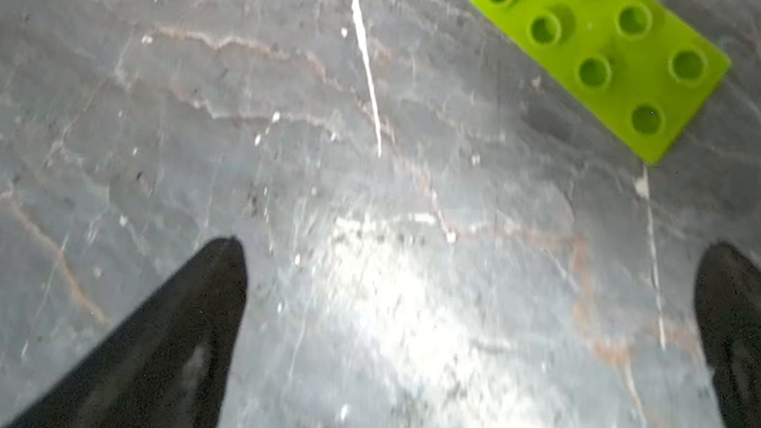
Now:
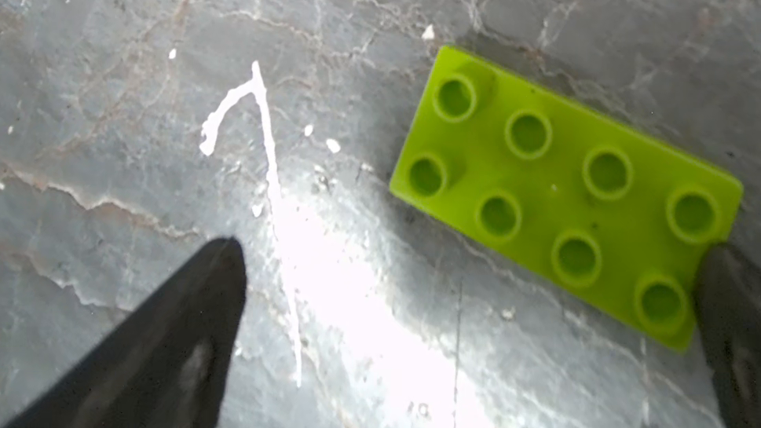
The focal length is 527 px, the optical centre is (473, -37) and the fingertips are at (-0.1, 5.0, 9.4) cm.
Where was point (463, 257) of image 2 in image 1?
[500, 45]
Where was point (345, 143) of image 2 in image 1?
out of view
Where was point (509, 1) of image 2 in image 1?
out of view
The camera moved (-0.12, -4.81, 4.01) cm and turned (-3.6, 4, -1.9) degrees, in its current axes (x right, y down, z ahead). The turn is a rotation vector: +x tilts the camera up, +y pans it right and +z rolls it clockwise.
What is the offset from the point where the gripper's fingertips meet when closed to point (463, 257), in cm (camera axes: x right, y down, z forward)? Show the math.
Same point in image 1: (500, 45)
Lens distortion: small
With the camera's turn undone = (500, 45) rotated by (3.6, -4, 1.9) degrees = (461, 12)
Shift in y = 12 − 257 = -245 px
Pixels from centre = 12 − (-37) = 49 px
Depth = (focal length × move down − pixels from centre × move ahead) / shift = (527 × (-4.81) − 49 × 4.01) / (-245) = (-2534.87 − 196.49) / (-245) = -2731.36 / (-245) = 11.1 cm
Right of the camera ≈ -0.2 cm
Down from the camera ≈ 5.8 cm
From the fingertips = (right, down, depth) − fingertips = (-0.2, 5.8, 11.1) − (-0.1, 5.0, 9.4) = (-0.1, 0.8, 1.7) cm
Would closing now pinch that exact spot? maybe
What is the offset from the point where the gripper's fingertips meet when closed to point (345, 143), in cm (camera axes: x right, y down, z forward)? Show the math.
Same point in image 1: out of view, so can't triangulate
Depth by eye ≈ 12.6 cm
Right of the camera ≈ -3.0 cm
Down from the camera ≈ 4.0 cm
From the fingertips = (right, down, depth) − fingertips = (-3.0, 4.0, 12.6) − (-0.1, 5.0, 9.4) = (-2.9, -1.0, 3.2) cm
Would closing now pinch that exact spot? no
